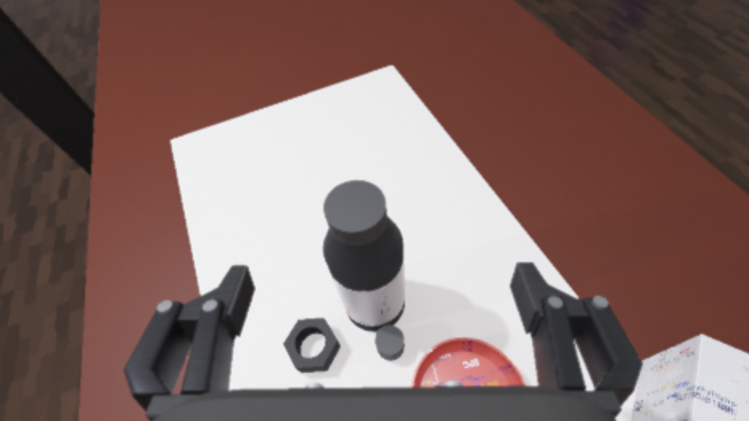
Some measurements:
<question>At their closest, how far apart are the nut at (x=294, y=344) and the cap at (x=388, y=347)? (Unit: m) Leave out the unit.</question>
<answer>0.025</answer>
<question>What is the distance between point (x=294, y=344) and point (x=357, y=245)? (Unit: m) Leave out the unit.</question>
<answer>0.113</answer>
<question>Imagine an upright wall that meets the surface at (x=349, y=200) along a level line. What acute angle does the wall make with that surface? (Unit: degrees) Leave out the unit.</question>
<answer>90</answer>
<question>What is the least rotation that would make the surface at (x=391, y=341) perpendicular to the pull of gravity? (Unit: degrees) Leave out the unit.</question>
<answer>1</answer>
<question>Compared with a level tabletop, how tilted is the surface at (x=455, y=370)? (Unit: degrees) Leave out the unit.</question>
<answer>0</answer>
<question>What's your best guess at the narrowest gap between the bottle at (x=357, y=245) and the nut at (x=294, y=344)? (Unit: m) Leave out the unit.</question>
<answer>0.014</answer>
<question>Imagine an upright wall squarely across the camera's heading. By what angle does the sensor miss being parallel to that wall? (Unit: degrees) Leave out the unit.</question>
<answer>56</answer>
